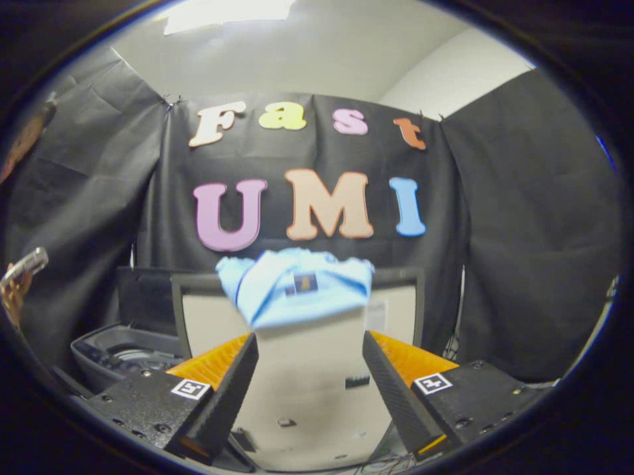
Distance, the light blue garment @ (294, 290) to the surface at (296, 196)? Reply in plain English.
About 59.2 cm apart.
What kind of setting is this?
It is an indoor space enclosed by black fabric curtains.
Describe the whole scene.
A two-fingered gripper with black and orange jaws points toward a pale panel with a dark frame, and a light blue piece of clothing is in front of it. Behind, colourful letters on black fabric spell "Fast UMI". At the left edge, part of a person's hand can be seen holding something.
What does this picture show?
It shows a fisheye view past two gripper jaws toward a light blue garment, with large colourful letters on a black backdrop behind it.
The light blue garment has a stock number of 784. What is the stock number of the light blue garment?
784
